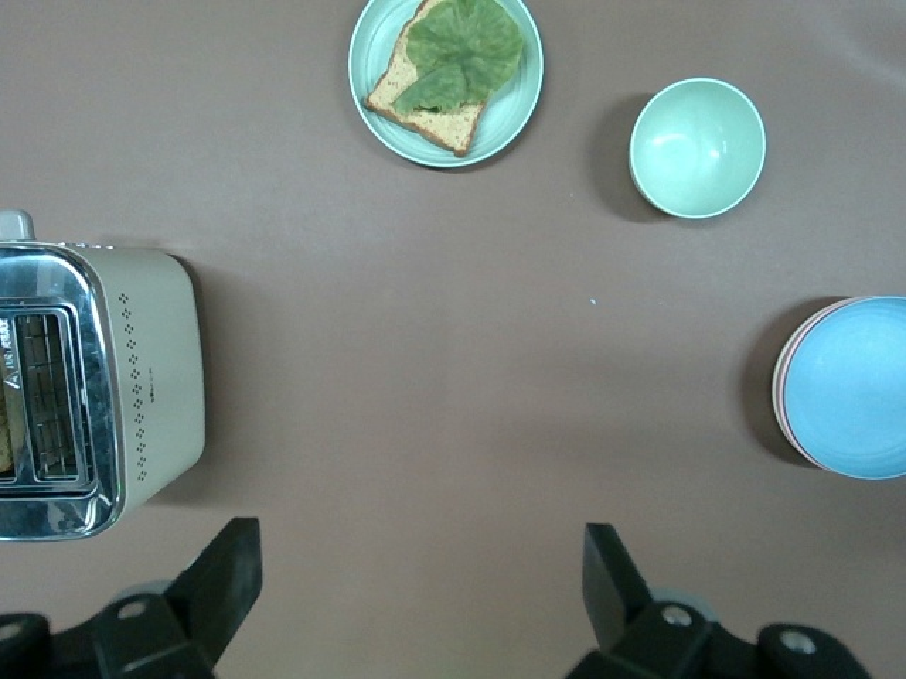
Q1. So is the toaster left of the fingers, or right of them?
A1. left

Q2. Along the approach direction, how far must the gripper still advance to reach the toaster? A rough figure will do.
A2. 279mm

